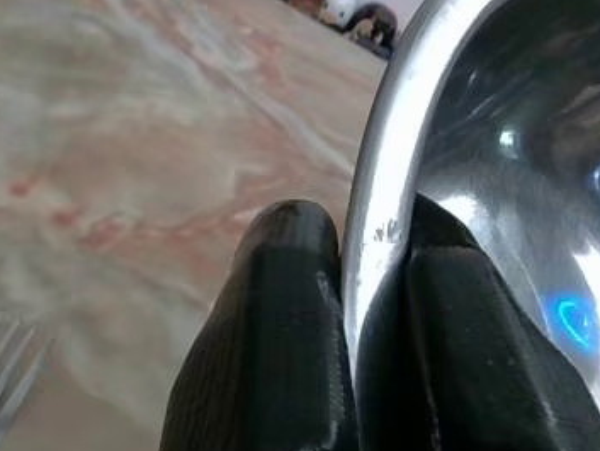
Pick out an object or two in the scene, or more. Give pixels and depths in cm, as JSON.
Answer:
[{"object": "large steel bowl", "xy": [595, 227], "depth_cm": 17.2}]

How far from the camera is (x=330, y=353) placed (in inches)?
2.50

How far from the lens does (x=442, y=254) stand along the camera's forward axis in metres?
0.078

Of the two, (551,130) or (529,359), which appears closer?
(529,359)

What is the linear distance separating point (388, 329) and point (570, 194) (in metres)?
0.109

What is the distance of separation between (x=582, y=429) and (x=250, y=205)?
33.7 cm

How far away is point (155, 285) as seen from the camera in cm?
29.7

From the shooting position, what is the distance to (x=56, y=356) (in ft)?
0.784

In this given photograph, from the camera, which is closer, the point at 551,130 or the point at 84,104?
the point at 551,130

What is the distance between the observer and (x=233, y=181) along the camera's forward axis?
1.336 ft

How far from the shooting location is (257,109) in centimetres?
51.6

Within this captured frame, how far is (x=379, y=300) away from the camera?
0.250 ft

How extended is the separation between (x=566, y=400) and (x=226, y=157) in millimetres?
373

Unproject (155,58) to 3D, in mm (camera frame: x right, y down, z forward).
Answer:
(-104, -120, 491)

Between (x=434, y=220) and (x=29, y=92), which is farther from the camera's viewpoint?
(x=29, y=92)

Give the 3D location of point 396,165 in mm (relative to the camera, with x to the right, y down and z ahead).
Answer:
(11, -7, 81)

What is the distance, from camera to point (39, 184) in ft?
1.011

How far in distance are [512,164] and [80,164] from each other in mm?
240
